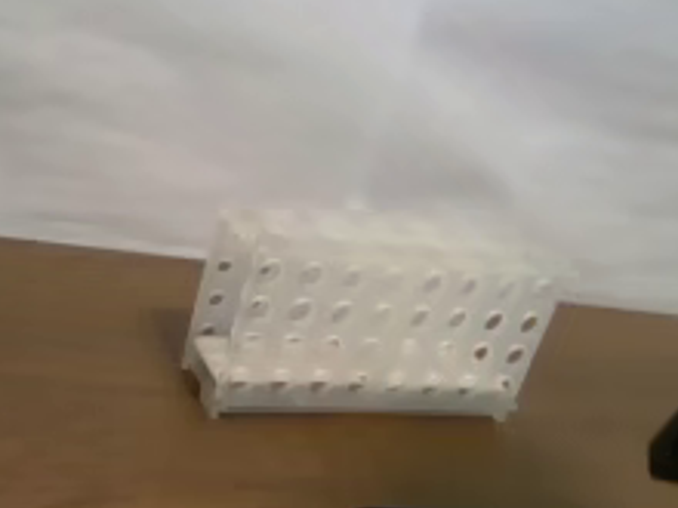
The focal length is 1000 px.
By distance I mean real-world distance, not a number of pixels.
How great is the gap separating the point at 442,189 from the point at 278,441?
0.267 metres

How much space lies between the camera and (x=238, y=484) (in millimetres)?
445

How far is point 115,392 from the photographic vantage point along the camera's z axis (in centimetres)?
48.7

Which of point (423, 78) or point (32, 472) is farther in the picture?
point (423, 78)

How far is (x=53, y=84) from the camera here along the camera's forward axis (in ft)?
1.913

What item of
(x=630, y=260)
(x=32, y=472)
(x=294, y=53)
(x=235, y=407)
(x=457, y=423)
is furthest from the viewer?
(x=630, y=260)

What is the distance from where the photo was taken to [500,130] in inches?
27.49

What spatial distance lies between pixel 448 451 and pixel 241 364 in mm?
119

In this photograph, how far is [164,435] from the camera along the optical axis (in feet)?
1.525

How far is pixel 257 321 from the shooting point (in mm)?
491

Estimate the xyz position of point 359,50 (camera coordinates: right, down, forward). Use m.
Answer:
(0.009, -0.122, 0.640)

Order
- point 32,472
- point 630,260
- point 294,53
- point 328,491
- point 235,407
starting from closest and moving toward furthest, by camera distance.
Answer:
point 32,472 → point 328,491 → point 235,407 → point 294,53 → point 630,260

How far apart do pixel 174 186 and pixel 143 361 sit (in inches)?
5.91

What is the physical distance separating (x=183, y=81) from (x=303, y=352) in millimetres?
199

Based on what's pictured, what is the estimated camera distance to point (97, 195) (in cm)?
62.0

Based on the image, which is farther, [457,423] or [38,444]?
[457,423]

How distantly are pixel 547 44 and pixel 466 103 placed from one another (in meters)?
0.058

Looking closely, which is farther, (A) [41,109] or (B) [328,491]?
(A) [41,109]

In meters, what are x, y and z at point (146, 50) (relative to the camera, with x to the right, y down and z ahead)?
(-0.114, -0.120, 0.595)

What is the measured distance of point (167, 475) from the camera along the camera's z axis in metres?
0.436

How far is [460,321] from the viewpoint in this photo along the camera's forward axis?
52.8cm

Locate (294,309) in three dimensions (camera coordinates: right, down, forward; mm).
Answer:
(-22, 27, 494)

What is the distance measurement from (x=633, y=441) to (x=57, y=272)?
0.346 metres
